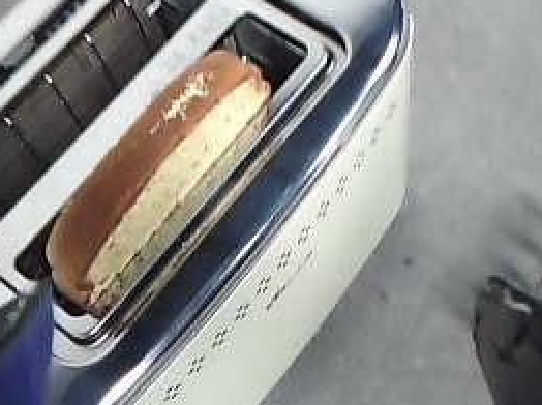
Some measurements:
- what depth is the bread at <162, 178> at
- It's 31.9 centimetres away.
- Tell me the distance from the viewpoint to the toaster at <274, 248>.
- Roughly 36.0 centimetres from the viewpoint.
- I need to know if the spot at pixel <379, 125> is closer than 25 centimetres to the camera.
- no
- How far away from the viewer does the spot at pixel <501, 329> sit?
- Looks like 12.3 centimetres.
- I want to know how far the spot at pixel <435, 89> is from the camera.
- 56.8 centimetres.
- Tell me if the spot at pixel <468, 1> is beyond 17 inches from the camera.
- yes
